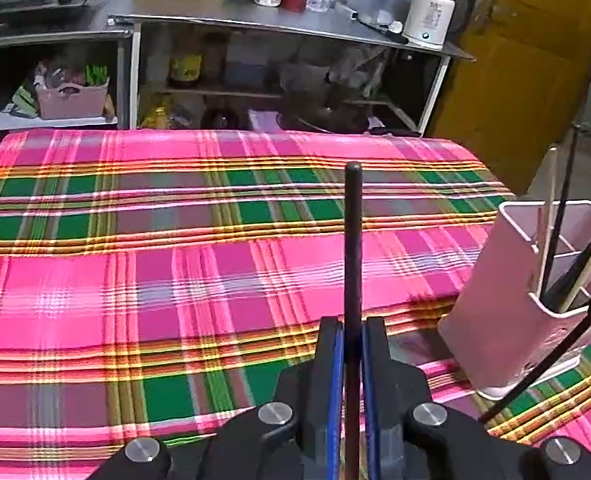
Input: Work out how far the spot at pixel <379, 267> is from the camera's viewpoint.
Output: Somewhere near 43.2 centimeters.
Input: How far away does the spot at pixel <63, 188> sit from the point where this was shot?
Output: I'd estimate 44.2 centimeters.
Input: Nearer to camera: the spot at pixel <235, 151>, or the spot at pixel <264, 117>?
Output: The spot at pixel <235, 151> is nearer the lens.
Input: Compare the depth of the spot at pixel <151, 66> and the spot at pixel <32, 367>. Which is farther?
Output: The spot at pixel <151, 66>, I'd say.
